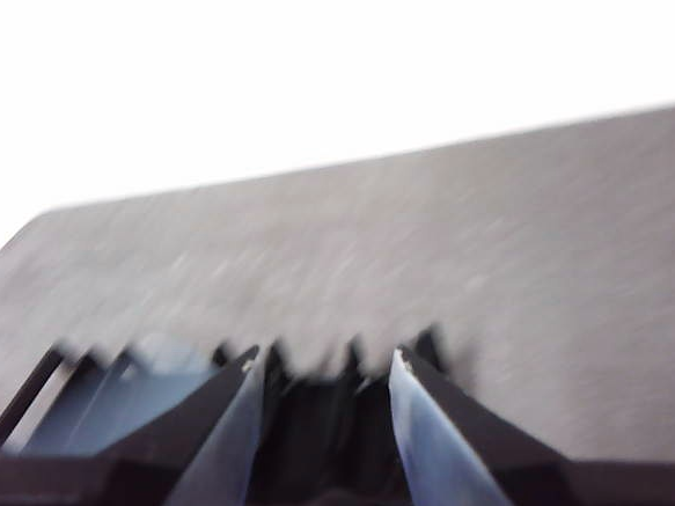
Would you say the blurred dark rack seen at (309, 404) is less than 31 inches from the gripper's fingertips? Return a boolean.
true
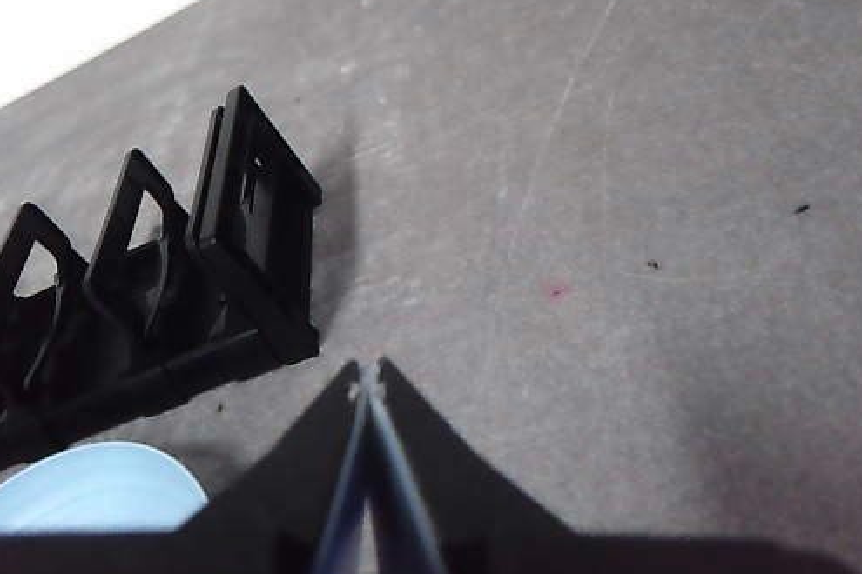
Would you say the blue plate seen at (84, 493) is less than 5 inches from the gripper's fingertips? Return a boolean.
false
